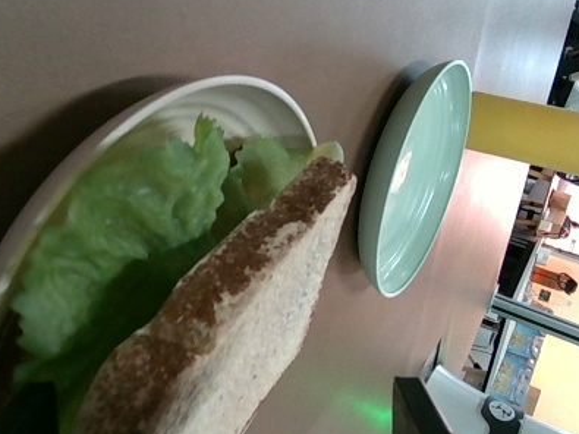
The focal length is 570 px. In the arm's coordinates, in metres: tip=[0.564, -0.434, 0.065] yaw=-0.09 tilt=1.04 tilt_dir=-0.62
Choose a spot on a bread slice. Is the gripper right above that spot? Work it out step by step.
Bread slice: pixel (176, 395)
Where the gripper would land: (219, 387)
Offset right in the image ≈ -0.020 m
Offset up in the image ≈ 0.021 m
Image right, in the arm's axes = (cos(yaw), sin(yaw)) = (cos(-0.09), sin(-0.09)) = (0.996, -0.090)
Image up, in the arm's axes = (-sin(yaw), cos(yaw)) = (0.090, 0.996)
Move = offset right × image right + offset up × image up = -0.020 × (0.996, -0.090) + 0.021 × (0.090, 0.996) = (-0.018, 0.023) m
New position = tip + move = (0.564, -0.434) + (-0.018, 0.023) = (0.546, -0.411) m
Length of the move = √((-0.018)² + 0.023²) = 0.029 m
Lined up (within 0.02 m)? 0.029 ≥ 0.02, so no
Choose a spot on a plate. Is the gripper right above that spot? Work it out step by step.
Plate: pixel (421, 148)
Where the gripper would land: (219, 387)
Offset right in the image ≈ 0.363 m
Offset up in the image ≈ -0.102 m (measured in the arm's xy plane; from this camera angle, the point appears above the landing spot)
Image right, in the arm's axes = (cos(yaw), sin(yaw)) = (cos(-0.09), sin(-0.09)) = (0.996, -0.090)
Image up, in the arm's axes = (-sin(yaw), cos(yaw)) = (0.090, 0.996)
Move = offset right × image right + offset up × image up = 0.363 × (0.996, -0.090) + (-0.102) × (0.090, 0.996) = (0.352, -0.134) m
New position = tip + move = (0.564, -0.434) + (0.352, -0.134) = (0.916, -0.568) m
Length of the move = √(0.352² + (-0.134)²) = 0.377 m
Lined up (within 0.02 m)? 0.377 ≥ 0.02, so no
